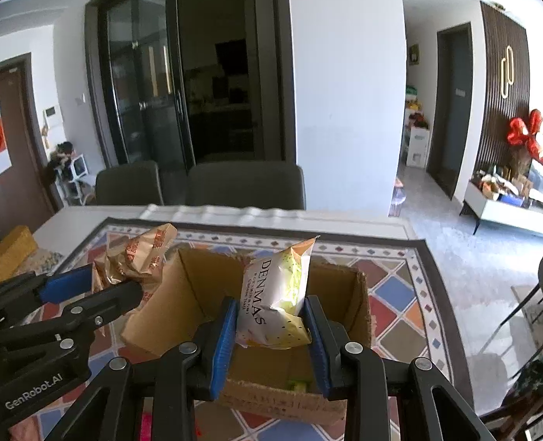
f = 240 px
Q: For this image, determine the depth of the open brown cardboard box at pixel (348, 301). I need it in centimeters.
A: Close to 27.3 centimeters.
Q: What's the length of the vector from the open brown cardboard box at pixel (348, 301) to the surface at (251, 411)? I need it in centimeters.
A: ~18.2 centimeters
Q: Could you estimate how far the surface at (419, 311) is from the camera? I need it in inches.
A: Its depth is about 13.7 inches.
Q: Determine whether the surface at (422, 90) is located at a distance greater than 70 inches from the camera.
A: Yes.
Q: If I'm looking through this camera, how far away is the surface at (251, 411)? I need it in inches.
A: 8.6 inches or so.
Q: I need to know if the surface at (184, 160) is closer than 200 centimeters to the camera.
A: Yes.
